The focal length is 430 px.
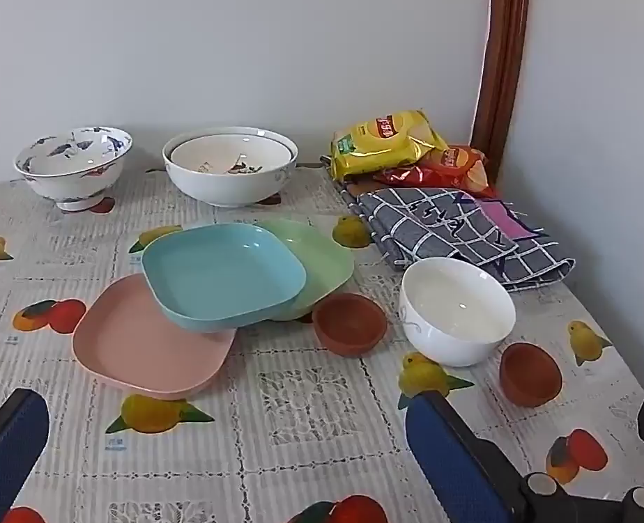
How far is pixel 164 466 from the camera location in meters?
0.277

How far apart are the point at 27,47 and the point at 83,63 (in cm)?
10.2

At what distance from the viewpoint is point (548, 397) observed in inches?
13.59

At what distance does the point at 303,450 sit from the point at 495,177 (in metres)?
0.734

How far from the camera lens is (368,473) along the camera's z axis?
0.302 meters

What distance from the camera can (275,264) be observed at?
1.377 ft

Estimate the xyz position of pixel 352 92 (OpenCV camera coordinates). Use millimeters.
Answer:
(64, -297, 724)

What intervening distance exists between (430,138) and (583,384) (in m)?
0.406

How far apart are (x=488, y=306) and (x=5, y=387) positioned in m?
0.477

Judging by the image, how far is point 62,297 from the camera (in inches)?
15.68

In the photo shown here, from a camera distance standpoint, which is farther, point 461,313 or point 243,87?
point 243,87

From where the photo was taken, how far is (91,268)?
443 mm

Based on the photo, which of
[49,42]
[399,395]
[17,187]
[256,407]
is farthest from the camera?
[17,187]

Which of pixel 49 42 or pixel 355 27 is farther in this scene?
pixel 355 27

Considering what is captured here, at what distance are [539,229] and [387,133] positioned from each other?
27.5cm

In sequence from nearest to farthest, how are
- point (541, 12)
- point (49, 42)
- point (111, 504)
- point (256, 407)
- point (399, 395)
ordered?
point (111, 504) → point (256, 407) → point (399, 395) → point (49, 42) → point (541, 12)

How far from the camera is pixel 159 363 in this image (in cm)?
34.7

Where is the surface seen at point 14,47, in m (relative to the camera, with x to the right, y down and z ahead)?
(-0.464, -0.353, 0.488)

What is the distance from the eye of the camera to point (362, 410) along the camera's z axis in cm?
34.9

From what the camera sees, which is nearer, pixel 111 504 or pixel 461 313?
pixel 111 504

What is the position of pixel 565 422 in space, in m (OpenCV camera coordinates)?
(0.254, 0.153, 0.360)

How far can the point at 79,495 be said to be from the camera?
24.0 cm

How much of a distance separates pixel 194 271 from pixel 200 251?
0.086ft
